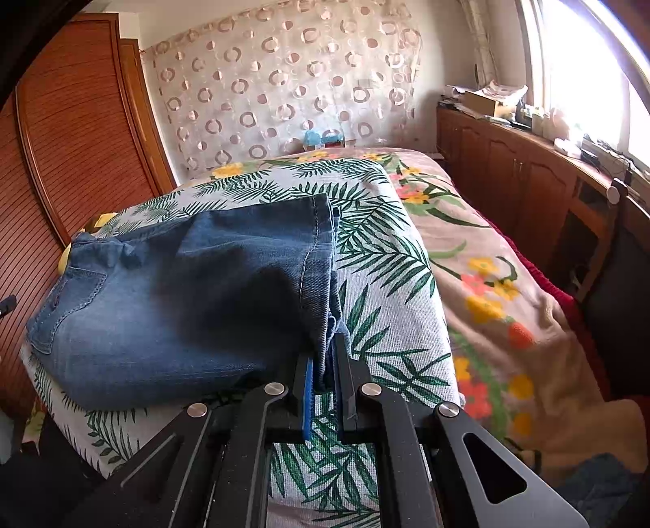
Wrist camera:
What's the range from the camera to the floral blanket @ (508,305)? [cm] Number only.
41.2

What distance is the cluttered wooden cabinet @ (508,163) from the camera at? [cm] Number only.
96.0

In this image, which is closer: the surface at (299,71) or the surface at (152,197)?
surface at (152,197)

